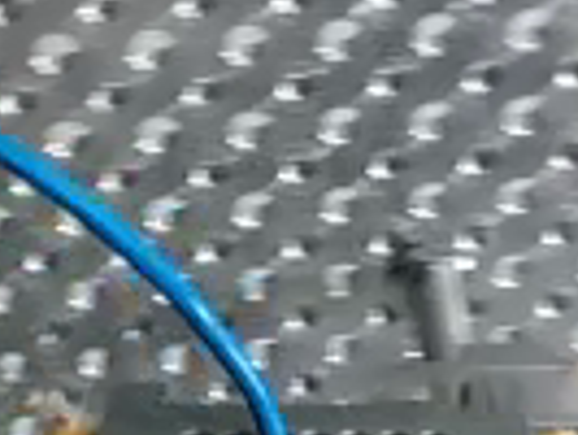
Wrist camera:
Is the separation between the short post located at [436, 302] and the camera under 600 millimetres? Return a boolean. True
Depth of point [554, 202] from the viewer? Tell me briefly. About 296 millimetres.
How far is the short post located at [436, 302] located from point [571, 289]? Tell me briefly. The distance is about 37 millimetres.
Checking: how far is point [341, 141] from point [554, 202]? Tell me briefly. Estimated: 51 millimetres.
